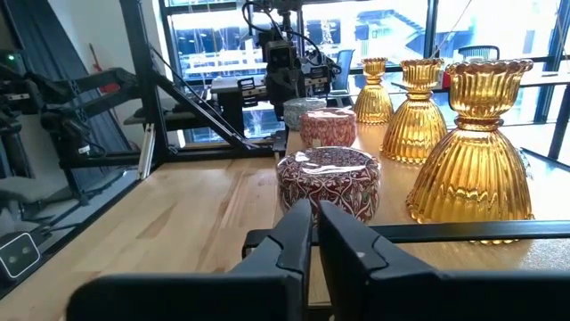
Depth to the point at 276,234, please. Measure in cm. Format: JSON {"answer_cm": 7.5}
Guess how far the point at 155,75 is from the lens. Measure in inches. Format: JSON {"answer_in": 27.9}
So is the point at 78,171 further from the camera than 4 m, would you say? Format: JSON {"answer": false}
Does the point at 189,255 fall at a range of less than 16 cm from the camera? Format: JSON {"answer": false}
